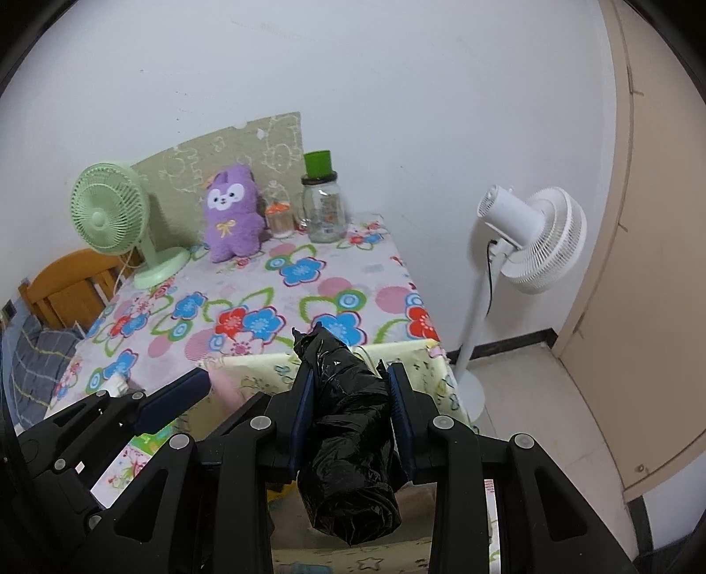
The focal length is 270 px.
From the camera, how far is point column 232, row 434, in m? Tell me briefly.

About 0.070 metres.

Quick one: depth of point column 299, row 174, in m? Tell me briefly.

0.586 metres from the camera.

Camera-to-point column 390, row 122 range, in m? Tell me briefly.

Around 0.524 metres.

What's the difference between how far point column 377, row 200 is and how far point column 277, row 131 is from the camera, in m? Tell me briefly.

Just about 0.131 metres.

